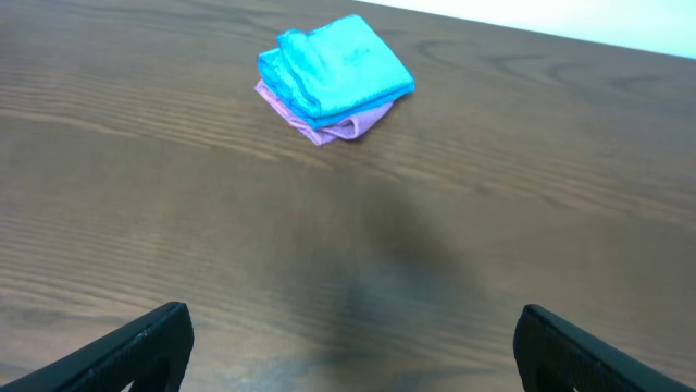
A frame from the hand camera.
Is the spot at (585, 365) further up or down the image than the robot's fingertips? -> down
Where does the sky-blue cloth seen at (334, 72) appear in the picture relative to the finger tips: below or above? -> above
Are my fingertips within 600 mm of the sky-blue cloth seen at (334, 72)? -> yep
